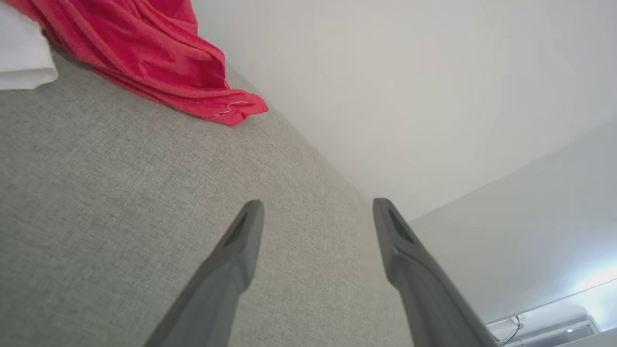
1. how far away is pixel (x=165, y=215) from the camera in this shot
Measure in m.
Approximately 0.181 meters
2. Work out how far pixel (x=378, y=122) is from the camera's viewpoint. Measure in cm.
Approximately 62.0 centimeters
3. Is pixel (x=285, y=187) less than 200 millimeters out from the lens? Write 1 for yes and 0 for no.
0
